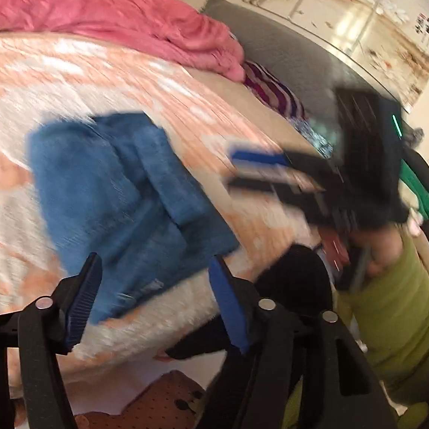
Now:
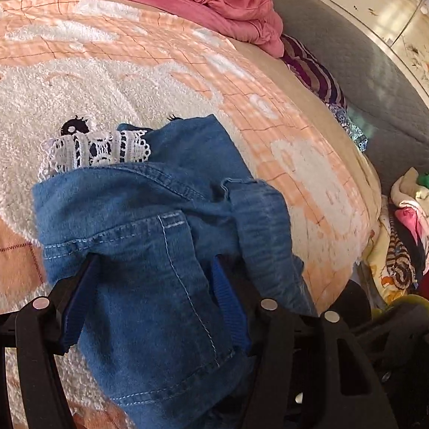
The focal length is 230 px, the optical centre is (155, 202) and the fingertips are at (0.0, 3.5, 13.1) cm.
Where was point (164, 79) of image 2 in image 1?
[117, 96]
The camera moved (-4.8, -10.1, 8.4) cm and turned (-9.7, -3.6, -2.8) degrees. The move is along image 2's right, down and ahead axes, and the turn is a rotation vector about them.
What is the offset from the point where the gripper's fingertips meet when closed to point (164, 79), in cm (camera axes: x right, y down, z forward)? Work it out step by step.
Match in image 1: (117, 96)
Lens distortion: significant, but it mostly cancels in the depth
Corrected for the turn = (117, 96) rotated by (9.7, 3.6, 2.8) degrees = (135, 44)
Parallax in y = 44 − 79 = -35 px
Pixels from centre = 44 − 202 = -158 px
Depth = (focal length × move down − pixels from centre × move ahead) / parallax = (230 × (-10.1) − (-158) × 8.4) / (-35) = (-2323 − (-1327.2)) / (-35) = -995.8 / (-35) = 28.5 cm
Right of the camera ≈ 1.2 cm
Down from the camera ≈ -17.0 cm
From the fingertips = (right, down, depth) − fingertips = (1.2, -17.0, 28.5) − (0.0, 3.5, 13.1) = (1.2, -20.5, 15.4) cm
Between the fingers? no
